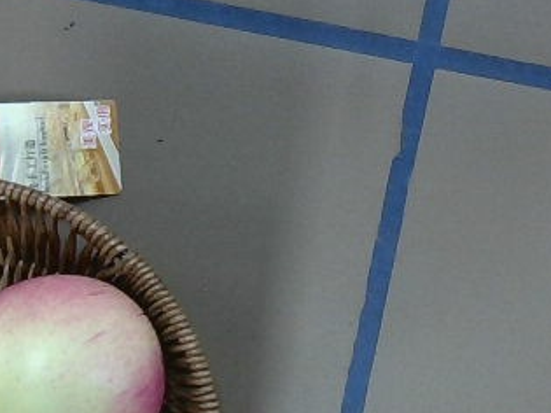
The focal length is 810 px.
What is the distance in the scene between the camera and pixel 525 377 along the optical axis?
355mm

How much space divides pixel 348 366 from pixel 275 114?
0.391 ft

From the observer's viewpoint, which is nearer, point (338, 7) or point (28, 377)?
point (28, 377)

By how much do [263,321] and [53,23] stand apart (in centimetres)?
16.5

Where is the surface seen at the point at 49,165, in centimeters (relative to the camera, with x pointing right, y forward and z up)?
(-10.0, 37.5, 1.8)

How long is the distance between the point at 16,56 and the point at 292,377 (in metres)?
0.192

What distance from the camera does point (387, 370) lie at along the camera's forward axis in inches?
14.29

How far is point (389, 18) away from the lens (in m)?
0.362

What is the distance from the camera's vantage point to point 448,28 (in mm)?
359

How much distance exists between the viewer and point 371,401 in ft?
1.194

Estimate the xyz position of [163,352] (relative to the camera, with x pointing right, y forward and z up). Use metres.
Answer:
(-0.046, 0.338, -0.061)

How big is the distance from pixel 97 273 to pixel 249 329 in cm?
7.2

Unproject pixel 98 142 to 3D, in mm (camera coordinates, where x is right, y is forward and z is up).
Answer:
(-79, 378, 28)

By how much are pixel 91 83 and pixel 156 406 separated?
0.495ft

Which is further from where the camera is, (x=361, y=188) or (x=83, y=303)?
(x=361, y=188)

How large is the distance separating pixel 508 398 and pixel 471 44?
0.160m

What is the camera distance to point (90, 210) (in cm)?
38.1

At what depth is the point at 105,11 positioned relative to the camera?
380 millimetres

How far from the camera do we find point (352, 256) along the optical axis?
0.365 metres

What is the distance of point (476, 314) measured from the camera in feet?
1.173

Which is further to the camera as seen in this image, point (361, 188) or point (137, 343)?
point (361, 188)

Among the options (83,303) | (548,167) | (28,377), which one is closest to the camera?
(28,377)

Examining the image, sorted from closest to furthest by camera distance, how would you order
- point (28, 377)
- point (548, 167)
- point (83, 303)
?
point (28, 377), point (83, 303), point (548, 167)
